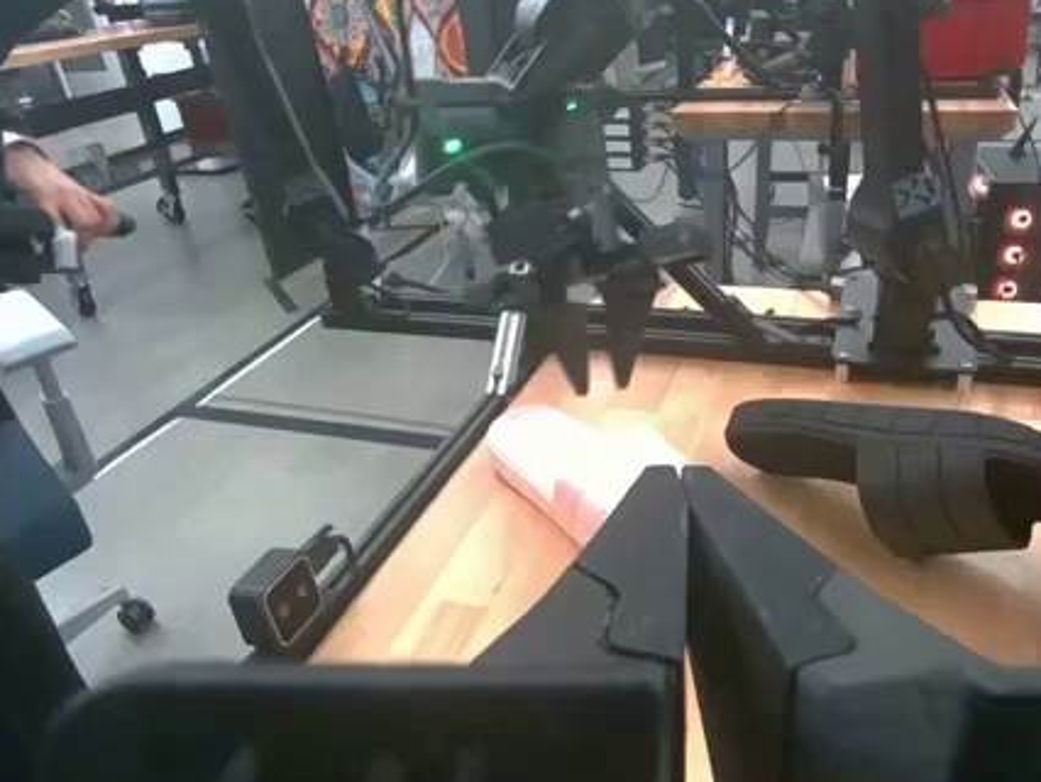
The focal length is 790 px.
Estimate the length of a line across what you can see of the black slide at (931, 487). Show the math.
True size ≈ 9.5 cm
Endpoints: (927, 557), (937, 410)
Apparent size = √((937 - 927)² + (557 - 410)²) = 147 px
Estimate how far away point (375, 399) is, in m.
2.60
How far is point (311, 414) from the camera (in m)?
2.54
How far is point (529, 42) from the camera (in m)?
0.52
